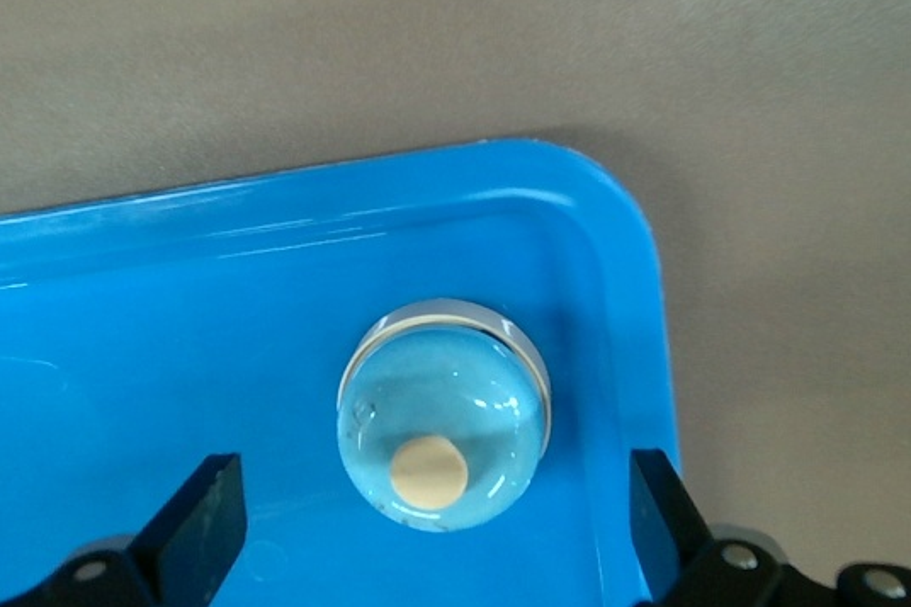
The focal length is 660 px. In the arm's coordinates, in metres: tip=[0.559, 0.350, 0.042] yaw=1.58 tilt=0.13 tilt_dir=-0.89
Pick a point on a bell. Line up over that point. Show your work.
Bell: pixel (442, 437)
Going straight down, the gripper lands at: (437, 461)
Gap right in the picture ≈ 0.001 m
Gap up in the picture ≈ 0.004 m
Picture right, in the arm's axes = (cos(yaw), sin(yaw)) = (cos(1.58), sin(1.58)) = (-0.009, 1.000)
Picture up, in the arm's axes = (-sin(yaw), cos(yaw)) = (-1.000, -0.009)
Move = gap right * picture right + gap up * picture up = 0.001 * (-0.009, 1.000) + 0.004 * (-1.000, -0.009) = (-0.004, 0.001) m
Goal = tip + move = (0.559, 0.350) + (-0.004, 0.001) = (0.555, 0.351) m
Distance to move = sqrt((-0.004)^2 + 0.001^2) = 0.004 m
Lined up to begin with (within 0.02 m)? 0.004 < 0.02, so yes
